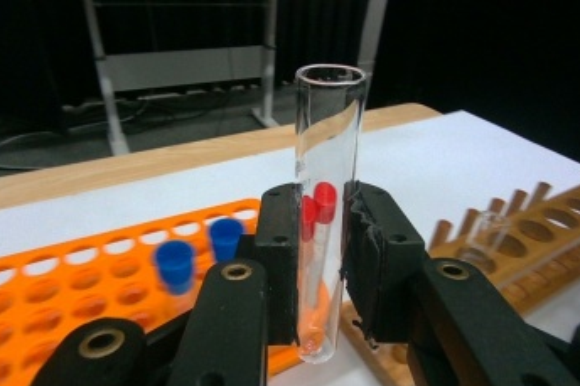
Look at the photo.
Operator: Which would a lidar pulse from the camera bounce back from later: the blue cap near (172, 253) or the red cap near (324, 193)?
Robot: the blue cap
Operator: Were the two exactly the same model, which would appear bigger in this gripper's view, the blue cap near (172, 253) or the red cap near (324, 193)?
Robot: the red cap
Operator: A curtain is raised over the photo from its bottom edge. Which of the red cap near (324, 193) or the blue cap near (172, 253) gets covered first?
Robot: the blue cap
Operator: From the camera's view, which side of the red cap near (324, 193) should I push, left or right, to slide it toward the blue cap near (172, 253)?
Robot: right
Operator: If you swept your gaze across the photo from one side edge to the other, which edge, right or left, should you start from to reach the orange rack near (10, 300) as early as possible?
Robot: left
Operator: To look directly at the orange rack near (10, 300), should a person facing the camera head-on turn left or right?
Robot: right
